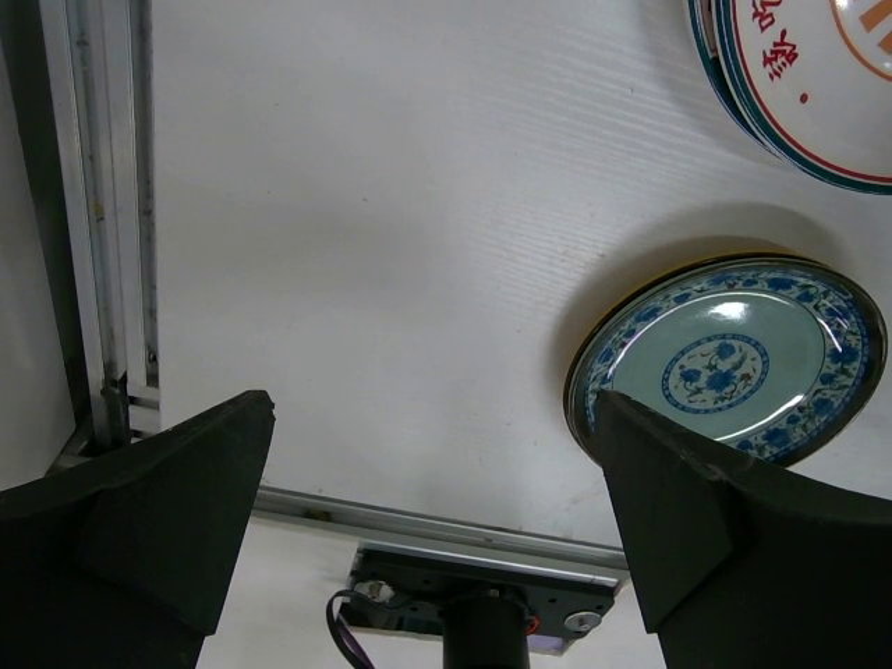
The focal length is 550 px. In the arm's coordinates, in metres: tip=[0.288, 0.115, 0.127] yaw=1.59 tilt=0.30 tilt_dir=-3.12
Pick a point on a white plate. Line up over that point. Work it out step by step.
White plate: pixel (823, 84)
Where the gripper would land: (436, 236)
Gap right in the image: about 0.140 m
Gap up in the image: about 0.065 m
Image right, in the arm's axes = (cos(yaw), sin(yaw)) = (cos(1.59), sin(1.59)) = (-0.019, 1.000)
Image up, in the arm's axes = (-sin(yaw), cos(yaw)) = (-1.000, -0.019)
Move = gap right * image right + gap up * image up = 0.140 * (-0.019, 1.000) + 0.065 * (-1.000, -0.019) = (-0.068, 0.139) m
New position = tip + move = (0.288, 0.115) + (-0.068, 0.139) = (0.220, 0.254) m
Length of the move = sqrt((-0.068)^2 + 0.139^2) = 0.155 m
Lined up to begin with (within 0.02 m)? 0.155 >= 0.02, so no
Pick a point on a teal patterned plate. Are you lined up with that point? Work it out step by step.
Teal patterned plate: pixel (728, 367)
Where the gripper would land: (436, 236)
Gap right in the image: about 0.148 m
Gap up in the image: about -0.069 m
Image right, in the arm's axes = (cos(yaw), sin(yaw)) = (cos(1.59), sin(1.59)) = (-0.019, 1.000)
Image up, in the arm's axes = (-sin(yaw), cos(yaw)) = (-1.000, -0.019)
Move = gap right * image right + gap up * image up = 0.148 * (-0.019, 1.000) + (-0.069) * (-1.000, -0.019) = (0.066, 0.149) m
New position = tip + move = (0.288, 0.115) + (0.066, 0.149) = (0.354, 0.264) m
Length of the move = sqrt(0.066^2 + 0.149^2) = 0.163 m
Lined up (within 0.02 m)? 0.163 >= 0.02, so no
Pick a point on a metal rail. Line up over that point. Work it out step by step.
Metal rail: pixel (105, 209)
Where the gripper would land: (436, 236)
Gap right in the image: about -0.168 m
Gap up in the image: about 0.002 m
Image right, in the arm's axes = (cos(yaw), sin(yaw)) = (cos(1.59), sin(1.59)) = (-0.019, 1.000)
Image up, in the arm's axes = (-sin(yaw), cos(yaw)) = (-1.000, -0.019)
Move = gap right * image right + gap up * image up = -0.168 * (-0.019, 1.000) + 0.002 * (-1.000, -0.019) = (0.001, -0.168) m
New position = tip + move = (0.288, 0.115) + (0.001, -0.168) = (0.289, -0.053) m
Length of the move = sqrt(0.001^2 + (-0.168)^2) = 0.168 m
Lined up to begin with (within 0.02 m)? 0.168 >= 0.02, so no
